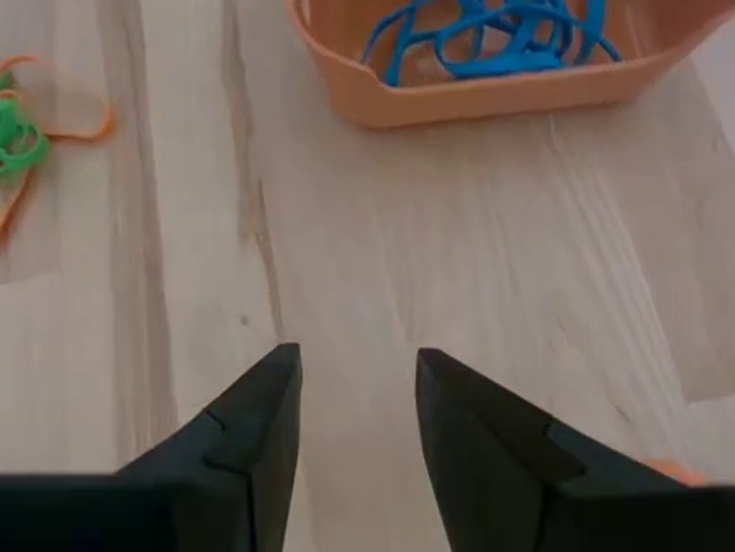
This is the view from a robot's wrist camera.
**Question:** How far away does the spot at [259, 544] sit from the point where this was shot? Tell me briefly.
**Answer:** 5.9 cm.

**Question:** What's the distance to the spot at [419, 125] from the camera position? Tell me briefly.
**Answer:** About 23.1 cm from the camera.

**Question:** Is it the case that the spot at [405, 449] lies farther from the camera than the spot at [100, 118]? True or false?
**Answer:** false

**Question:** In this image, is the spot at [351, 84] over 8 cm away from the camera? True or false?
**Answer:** true

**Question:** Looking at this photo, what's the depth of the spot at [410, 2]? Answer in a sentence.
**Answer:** That's 24.3 cm.

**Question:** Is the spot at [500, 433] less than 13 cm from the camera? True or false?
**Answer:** true

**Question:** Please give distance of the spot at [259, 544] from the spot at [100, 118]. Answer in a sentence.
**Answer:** It's about 23.7 cm.

